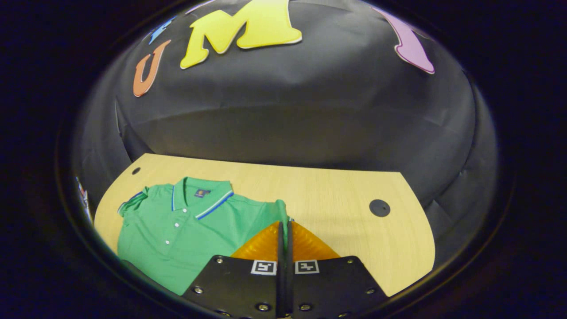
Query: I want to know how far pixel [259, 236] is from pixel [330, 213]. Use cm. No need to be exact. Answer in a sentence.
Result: A straight line from pixel [259, 236] to pixel [330, 213] would be 18 centimeters long.
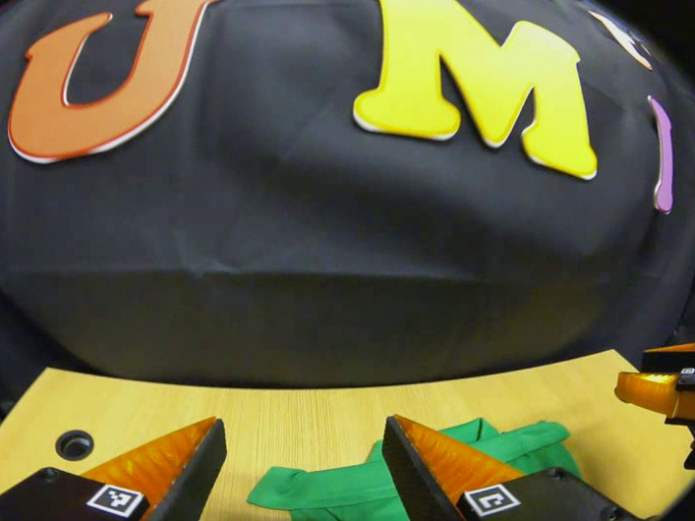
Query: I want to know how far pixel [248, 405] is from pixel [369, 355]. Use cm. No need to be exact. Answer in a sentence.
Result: A straight line from pixel [248, 405] to pixel [369, 355] would be 16 centimeters long.
